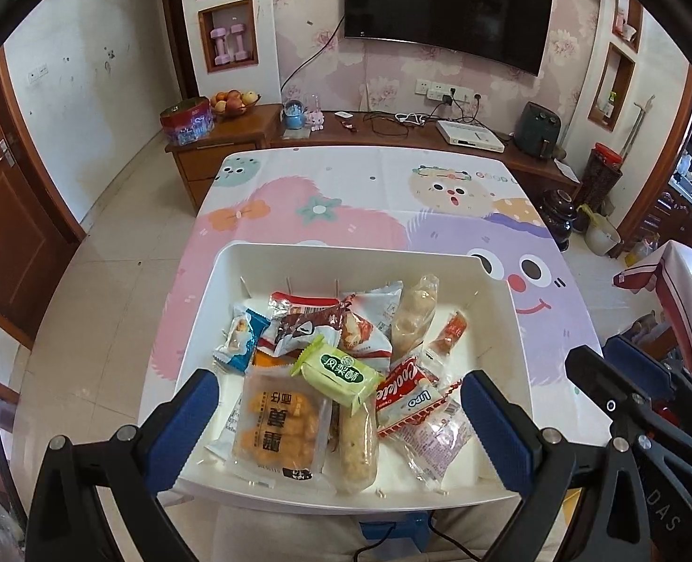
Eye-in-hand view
Question: Find the distance between the small red sachet @ (451,334) and the camera. [cm] Leave out the unit.
Answer: 31.6

Question: which is nearer, the fruit bowl @ (235,101) or the long pale bread roll @ (414,315)
Answer: long pale bread roll

Question: I need the actual distance from the white bin @ (226,273) to the red tin @ (186,120), not the on-screen one. [cm] Leave out the unit.
Answer: 107.1

Question: From the camera's point of view, is the surface at (459,454) or the wooden sideboard @ (385,132) farther away?
Answer: wooden sideboard @ (385,132)

Question: Depth of the cartoon-print tablecloth @ (385,198) minus depth of the white bin @ (226,273) in cm? Leave out the unit.
Answer: 18.5

Question: Distance of the green packet @ (341,372) from the lens in cm? Leave out the unit.
Answer: 22.4

Question: Can you tell how far the red tin @ (186,120) is from the camera in cm? Leave out the unit.
Answer: 94.9

